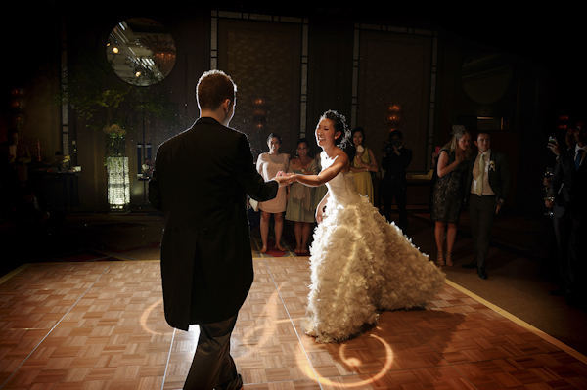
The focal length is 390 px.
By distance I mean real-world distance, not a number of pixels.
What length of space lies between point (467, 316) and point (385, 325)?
0.71 metres

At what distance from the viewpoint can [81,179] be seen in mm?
7777

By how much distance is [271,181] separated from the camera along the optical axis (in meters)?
1.90

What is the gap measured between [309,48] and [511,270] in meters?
6.00

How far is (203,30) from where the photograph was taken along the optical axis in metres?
7.94

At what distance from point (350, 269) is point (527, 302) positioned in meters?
1.93

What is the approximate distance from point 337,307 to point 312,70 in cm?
679

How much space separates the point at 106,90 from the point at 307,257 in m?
5.32

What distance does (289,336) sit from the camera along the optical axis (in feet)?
8.84

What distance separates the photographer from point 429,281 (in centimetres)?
314

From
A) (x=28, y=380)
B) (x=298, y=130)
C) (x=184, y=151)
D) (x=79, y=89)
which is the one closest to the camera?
(x=184, y=151)

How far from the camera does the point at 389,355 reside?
2.46 m

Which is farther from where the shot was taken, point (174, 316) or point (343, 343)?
point (343, 343)

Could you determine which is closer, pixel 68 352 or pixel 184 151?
pixel 184 151

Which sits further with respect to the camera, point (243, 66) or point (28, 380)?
point (243, 66)

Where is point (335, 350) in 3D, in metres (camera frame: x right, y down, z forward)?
(0.26, 0.99, 2.51)

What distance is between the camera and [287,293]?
3531 mm

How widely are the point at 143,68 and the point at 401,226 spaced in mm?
5733

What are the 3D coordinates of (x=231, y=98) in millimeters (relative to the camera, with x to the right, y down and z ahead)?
(-274, -427, 1741)

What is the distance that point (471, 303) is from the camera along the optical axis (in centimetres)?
337

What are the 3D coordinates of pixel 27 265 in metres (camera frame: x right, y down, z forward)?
(-2.82, 0.75, 4.18)

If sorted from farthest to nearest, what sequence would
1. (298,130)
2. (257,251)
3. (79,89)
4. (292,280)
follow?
(298,130), (79,89), (257,251), (292,280)

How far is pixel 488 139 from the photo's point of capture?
402cm
